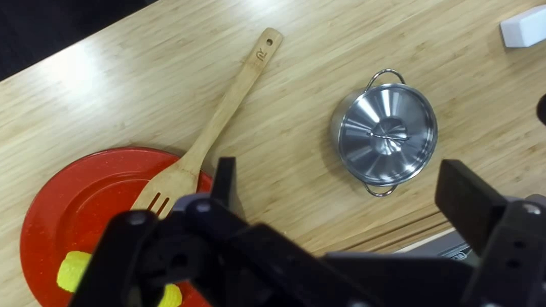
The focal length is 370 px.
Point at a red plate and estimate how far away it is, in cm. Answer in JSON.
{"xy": [91, 191], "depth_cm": 43.8}
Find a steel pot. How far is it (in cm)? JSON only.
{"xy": [384, 121], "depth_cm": 42.0}
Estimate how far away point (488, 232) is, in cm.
12.7
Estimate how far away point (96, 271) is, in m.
0.088
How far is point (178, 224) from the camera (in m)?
0.114
